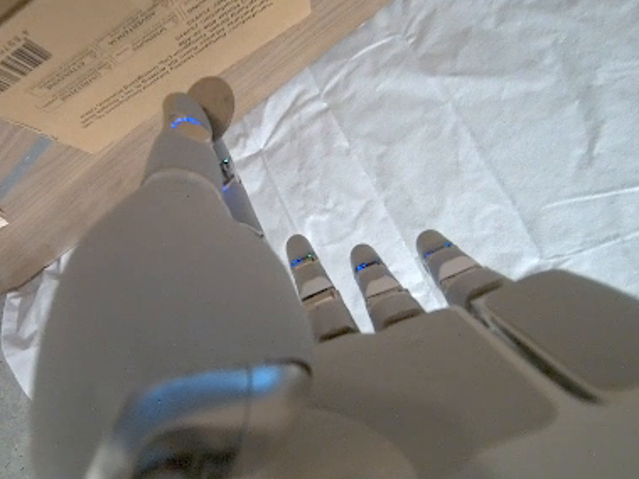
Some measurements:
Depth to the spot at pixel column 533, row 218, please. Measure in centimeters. 46.1cm
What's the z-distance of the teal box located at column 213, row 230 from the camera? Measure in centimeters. can't see any teal box
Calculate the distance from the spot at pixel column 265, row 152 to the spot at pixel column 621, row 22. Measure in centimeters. 38.7cm
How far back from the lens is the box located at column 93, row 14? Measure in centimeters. 17.2cm
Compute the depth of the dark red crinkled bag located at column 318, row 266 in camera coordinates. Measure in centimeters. no dark red crinkled bag in this image
